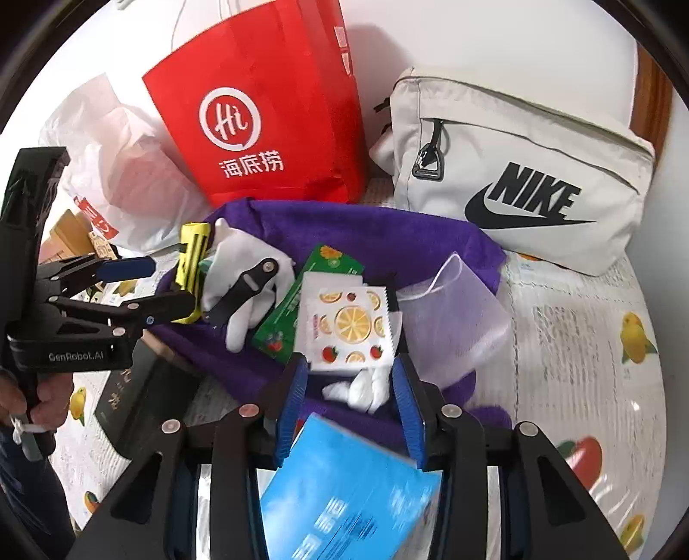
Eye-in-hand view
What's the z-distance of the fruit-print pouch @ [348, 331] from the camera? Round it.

Roughly 19 centimeters.

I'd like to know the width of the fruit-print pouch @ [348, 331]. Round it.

Roughly 6 centimeters.

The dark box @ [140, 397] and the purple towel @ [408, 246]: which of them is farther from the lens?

The purple towel.

